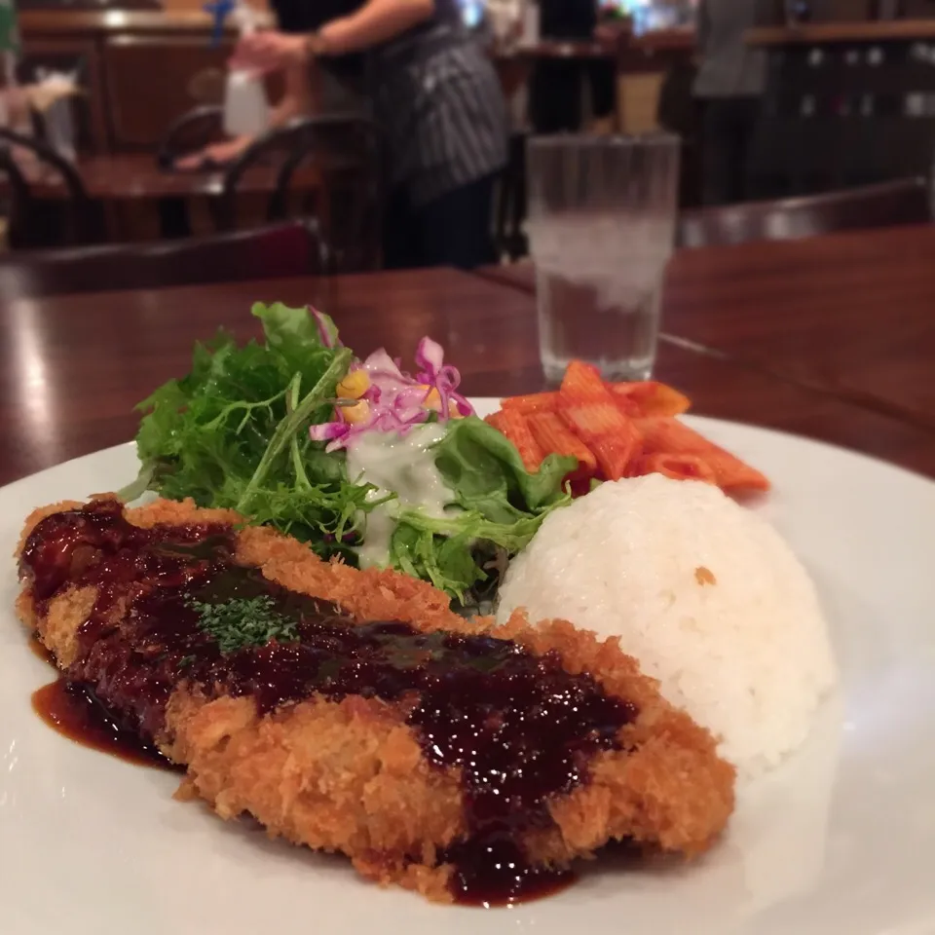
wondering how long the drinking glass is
roughly 94 mm
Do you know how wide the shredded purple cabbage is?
roughly 50 mm
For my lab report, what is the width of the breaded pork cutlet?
roughly 66 mm
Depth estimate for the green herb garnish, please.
roughly 377 mm
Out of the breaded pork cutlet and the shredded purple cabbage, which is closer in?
the breaded pork cutlet
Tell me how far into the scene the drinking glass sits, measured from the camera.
roughly 597 mm
